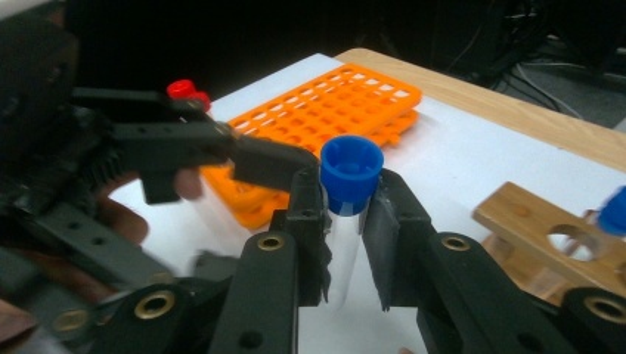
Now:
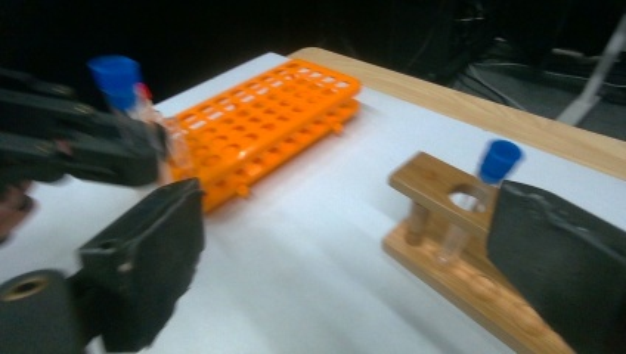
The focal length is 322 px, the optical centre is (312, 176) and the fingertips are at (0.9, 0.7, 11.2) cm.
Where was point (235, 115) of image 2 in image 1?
[289, 123]
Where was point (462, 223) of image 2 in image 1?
[568, 273]
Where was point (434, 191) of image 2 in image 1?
[530, 230]
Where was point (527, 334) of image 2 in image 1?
out of view
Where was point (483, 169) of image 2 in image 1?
[604, 217]
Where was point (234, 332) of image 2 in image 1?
out of view
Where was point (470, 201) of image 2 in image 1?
[568, 243]
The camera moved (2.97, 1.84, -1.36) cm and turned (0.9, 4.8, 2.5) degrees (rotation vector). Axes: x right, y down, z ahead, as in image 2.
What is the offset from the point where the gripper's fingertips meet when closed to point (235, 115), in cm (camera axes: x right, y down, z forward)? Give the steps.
Match in image 1: (289, 123)
Lens distortion: small
Without the rotation = (289, 123) rotated by (-0.9, -4.8, -2.5) degrees = (260, 129)
Disparity in x = 260 - 235 = 25 px
Pixels from centre = 260 - 312 = -52 px
Depth = (focal length * move right - pixels from centre * move ahead) / disparity = (322 * 2.97 - (-52) * (-1.36)) / 25 = (956.34 - 70.72) / 25 = 885.62 / 25 = 35.4 cm
Right of the camera = (x - centre x) * depth / focal length = (235 - 312) * 35.4 / 322 = -8.5 cm
Down from the camera = (y - centre y) * depth / focal length = (115 - 176) * 35.4 / 322 = -6.7 cm
Offset = (right, down, depth) - fingertips = (-8.5, -6.7, 35.4) - (0.9, 0.7, 11.2) = (-9.4, -7.4, 24.2) cm
Between the fingers? no
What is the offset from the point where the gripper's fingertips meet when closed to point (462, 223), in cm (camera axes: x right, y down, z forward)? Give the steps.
Match in image 1: (568, 273)
Lens distortion: small
Without the rotation = (568, 273) rotated by (-0.9, -4.8, -2.5) degrees = (531, 262)
Disparity in x = 531 - 462 = 69 px
Pixels from centre = 531 - 312 = 219 px
Depth = (focal length * move right - pixels from centre * move ahead) / disparity = (322 * 2.97 - 219 * (-1.36)) / 69 = (956.34 - (-297.84)) / 69 = 1254.18 / 69 = 18.2 cm
Right of the camera = (x - centre x) * depth / focal length = (462 - 312) * 18.2 / 322 = 8.5 cm
Down from the camera = (y - centre y) * depth / focal length = (223 - 176) * 18.2 / 322 = 2.7 cm
Offset = (right, down, depth) - fingertips = (8.5, 2.7, 18.2) - (0.9, 0.7, 11.2) = (7.6, 2.0, 7.0) cm
Between the fingers? no
